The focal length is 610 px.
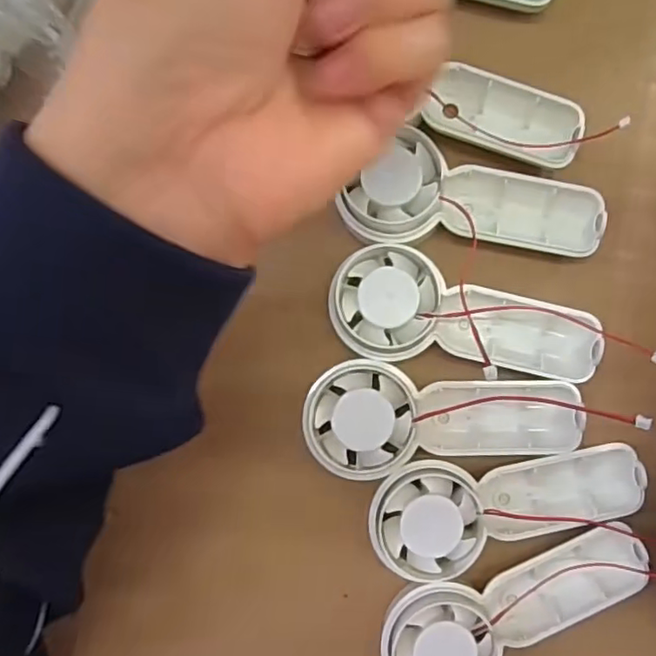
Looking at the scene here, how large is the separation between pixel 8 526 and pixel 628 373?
0.754ft

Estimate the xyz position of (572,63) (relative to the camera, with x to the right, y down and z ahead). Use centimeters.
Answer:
(11.2, -12.0, 27.0)

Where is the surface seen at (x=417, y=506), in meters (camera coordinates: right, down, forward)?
(0.035, 0.069, 0.227)

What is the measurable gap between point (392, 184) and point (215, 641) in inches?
7.87

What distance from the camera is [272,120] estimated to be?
159 millimetres

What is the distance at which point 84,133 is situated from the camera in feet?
0.476

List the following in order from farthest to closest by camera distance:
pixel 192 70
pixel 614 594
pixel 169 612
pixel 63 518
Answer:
pixel 169 612 > pixel 614 594 > pixel 63 518 > pixel 192 70

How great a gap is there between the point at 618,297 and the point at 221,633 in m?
0.221

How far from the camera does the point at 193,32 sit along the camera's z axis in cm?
14.0

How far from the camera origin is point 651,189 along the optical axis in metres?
0.257

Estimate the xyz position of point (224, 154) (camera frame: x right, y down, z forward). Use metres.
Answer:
(-0.023, -0.040, 0.152)

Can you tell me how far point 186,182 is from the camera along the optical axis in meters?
0.151

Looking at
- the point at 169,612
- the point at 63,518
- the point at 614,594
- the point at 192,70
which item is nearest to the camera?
the point at 192,70

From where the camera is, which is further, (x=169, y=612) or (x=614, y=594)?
(x=169, y=612)

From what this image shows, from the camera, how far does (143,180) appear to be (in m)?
0.149

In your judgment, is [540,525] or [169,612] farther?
[169,612]

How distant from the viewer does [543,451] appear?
9.21 inches

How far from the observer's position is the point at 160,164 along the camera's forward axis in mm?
148

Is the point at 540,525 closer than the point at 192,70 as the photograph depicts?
No

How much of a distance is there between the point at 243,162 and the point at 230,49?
24 millimetres

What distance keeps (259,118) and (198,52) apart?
0.067ft

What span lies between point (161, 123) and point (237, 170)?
1.9 cm

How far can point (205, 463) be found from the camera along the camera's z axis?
10.31 inches
